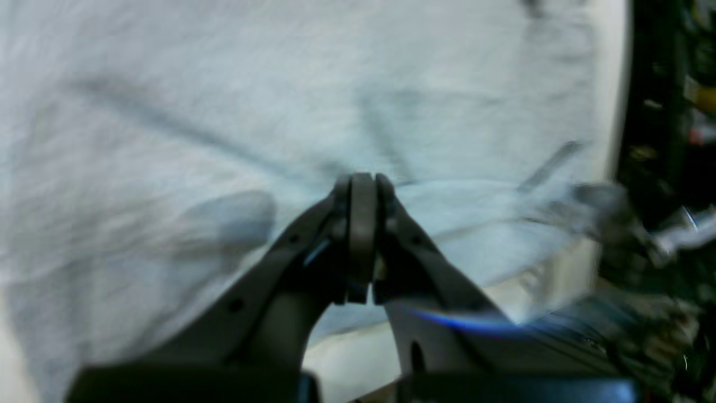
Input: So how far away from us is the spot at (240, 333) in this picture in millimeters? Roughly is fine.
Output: 56mm.
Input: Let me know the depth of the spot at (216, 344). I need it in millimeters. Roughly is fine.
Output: 54mm.
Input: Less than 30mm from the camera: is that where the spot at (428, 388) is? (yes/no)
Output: No.
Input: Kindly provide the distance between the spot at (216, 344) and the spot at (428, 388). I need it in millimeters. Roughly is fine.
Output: 37mm.
